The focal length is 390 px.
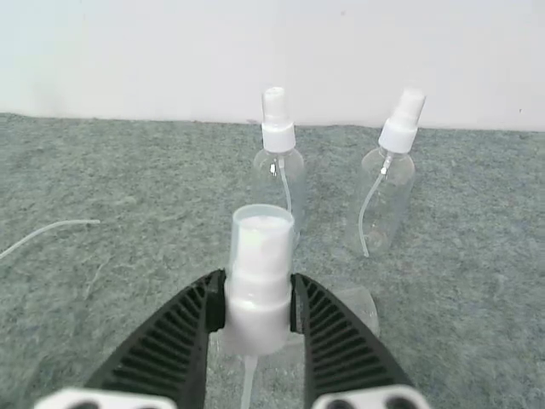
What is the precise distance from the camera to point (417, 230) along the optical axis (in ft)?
1.044

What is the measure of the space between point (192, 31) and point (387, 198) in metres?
0.254

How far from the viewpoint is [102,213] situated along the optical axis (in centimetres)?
34.0

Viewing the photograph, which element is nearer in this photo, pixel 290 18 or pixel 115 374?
pixel 115 374

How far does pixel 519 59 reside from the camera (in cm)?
37.0

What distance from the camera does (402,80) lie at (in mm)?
394

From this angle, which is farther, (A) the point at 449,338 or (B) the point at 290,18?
(B) the point at 290,18

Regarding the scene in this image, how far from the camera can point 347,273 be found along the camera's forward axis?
0.963 ft

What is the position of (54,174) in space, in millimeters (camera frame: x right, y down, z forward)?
(-211, -27, 378)

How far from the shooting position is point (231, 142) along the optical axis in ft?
1.334

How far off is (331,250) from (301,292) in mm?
195

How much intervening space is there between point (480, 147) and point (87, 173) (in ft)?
1.279

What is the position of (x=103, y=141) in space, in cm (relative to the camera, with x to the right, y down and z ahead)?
(-17.7, -6.4, 41.1)

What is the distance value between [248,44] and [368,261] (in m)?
0.237

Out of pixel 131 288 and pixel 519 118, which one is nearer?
pixel 131 288

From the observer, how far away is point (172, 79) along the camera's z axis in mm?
412

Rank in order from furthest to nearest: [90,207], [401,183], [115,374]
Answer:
1. [90,207]
2. [401,183]
3. [115,374]

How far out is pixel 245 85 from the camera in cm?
41.1

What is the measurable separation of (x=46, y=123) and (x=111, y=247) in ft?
0.704

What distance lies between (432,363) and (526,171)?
0.223 m

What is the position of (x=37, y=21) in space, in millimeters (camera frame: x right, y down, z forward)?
(-227, -177, 377)

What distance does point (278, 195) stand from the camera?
0.805ft

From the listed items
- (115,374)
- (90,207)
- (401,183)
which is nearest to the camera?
(115,374)
